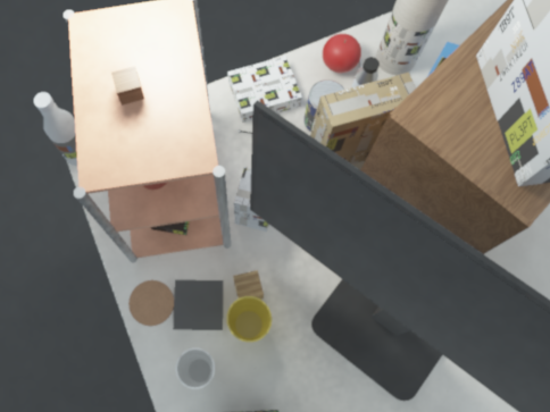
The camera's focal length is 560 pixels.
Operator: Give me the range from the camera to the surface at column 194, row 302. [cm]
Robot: 105.9 centimetres
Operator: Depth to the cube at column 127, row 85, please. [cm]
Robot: 73.8 centimetres
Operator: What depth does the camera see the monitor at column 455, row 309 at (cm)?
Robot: 73.2 centimetres
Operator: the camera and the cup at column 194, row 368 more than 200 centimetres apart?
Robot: No
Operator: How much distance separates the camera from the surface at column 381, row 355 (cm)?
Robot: 104.6 centimetres
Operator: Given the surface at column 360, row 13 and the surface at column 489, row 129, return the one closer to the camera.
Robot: The surface at column 489, row 129
